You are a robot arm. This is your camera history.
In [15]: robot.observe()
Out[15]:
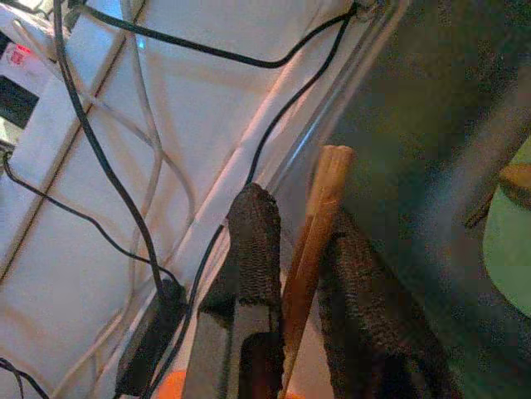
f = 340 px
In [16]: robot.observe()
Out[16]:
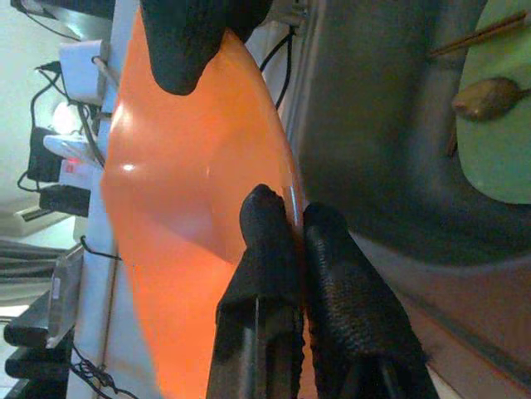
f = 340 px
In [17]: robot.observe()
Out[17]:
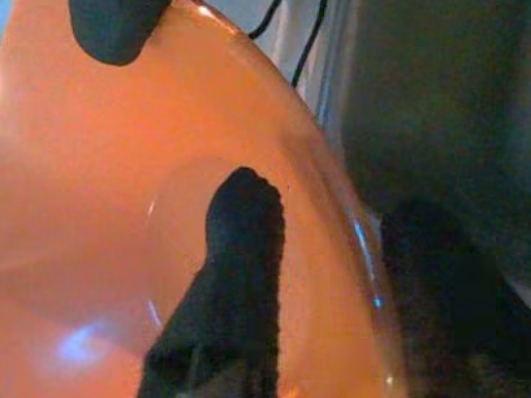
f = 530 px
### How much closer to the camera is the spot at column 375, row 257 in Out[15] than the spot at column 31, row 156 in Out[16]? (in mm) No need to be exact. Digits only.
423

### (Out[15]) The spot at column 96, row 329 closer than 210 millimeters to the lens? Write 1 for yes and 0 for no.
0

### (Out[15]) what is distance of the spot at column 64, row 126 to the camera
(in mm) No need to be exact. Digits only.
347

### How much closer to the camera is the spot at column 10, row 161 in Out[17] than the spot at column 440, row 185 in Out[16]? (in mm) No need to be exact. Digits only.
147

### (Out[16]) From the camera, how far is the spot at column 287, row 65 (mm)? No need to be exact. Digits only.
472

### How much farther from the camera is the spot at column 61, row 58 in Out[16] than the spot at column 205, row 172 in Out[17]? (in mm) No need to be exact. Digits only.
213

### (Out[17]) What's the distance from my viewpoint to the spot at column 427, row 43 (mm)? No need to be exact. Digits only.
411

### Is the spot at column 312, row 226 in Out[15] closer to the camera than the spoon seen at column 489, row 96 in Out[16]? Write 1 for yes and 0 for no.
1

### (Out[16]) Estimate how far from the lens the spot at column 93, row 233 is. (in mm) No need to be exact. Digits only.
461

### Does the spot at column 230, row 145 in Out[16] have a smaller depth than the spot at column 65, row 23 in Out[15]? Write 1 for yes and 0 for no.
1

